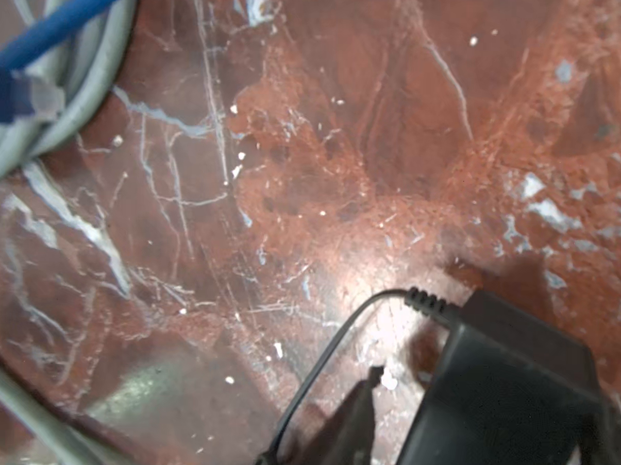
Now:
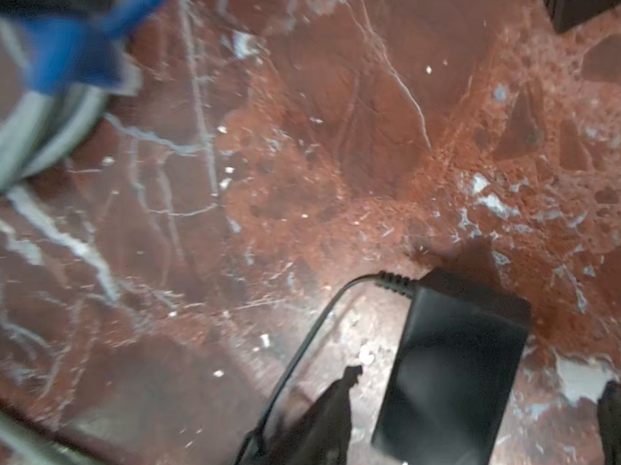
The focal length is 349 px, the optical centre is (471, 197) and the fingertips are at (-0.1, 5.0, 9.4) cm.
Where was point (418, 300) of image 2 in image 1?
[454, 337]
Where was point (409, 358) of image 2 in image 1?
[438, 404]
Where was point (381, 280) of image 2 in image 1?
[410, 300]
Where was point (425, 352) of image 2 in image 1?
[456, 403]
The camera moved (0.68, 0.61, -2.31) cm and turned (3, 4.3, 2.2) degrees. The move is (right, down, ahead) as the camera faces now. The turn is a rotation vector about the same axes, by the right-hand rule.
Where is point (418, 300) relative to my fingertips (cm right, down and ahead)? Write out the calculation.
Match in image 1: (454, 337)
Lens distortion: small
Without the rotation = (454, 337) rotated by (-3, -4.3, -2.2) degrees = (433, 361)
Disparity in y = 361 − 300 = 61 px
Pixels from centre = 361 − 197 = 164 px
Depth = (focal length × move down − pixels from centre × move ahead) / disparity = (349 × 0.61 − 164 × (-2.31)) / 61 = (212.89 − (-378.84)) / 61 = 591.73 / 61 = 9.7 cm
Right of the camera ≈ -1.5 cm
Down from the camera ≈ 2.7 cm
Offset = (right, down, depth) − fingertips = (-1.5, 2.7, 9.7) − (-0.1, 5.0, 9.4) = (-1.4, -2.3, 0.3) cm
If I closed now, would that point be between the fingertips? no
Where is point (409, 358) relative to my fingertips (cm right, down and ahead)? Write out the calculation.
Match in image 1: (438, 404)
Lens distortion: small
Without the rotation = (438, 404) rotated by (-3, -4.3, -2.2) degrees = (418, 433)
Disparity in y = 433 − 358 = 75 px
Pixels from centre = 433 − 197 = 236 px
Depth = (focal length × move down − pixels from centre × move ahead) / disparity = (349 × 0.61 − 236 × (-2.31)) / 75 = (212.89 − (-545.16)) / 75 = 758.05 / 75 = 10.1 cm
Right of the camera ≈ -1.8 cm
Down from the camera ≈ 4.4 cm
Offset = (right, down, depth) − fingertips = (-1.8, 4.4, 10.1) − (-0.1, 5.0, 9.4) = (-1.7, -0.6, 0.7) cm
If I closed now, would that point be between the fingertips? maybe
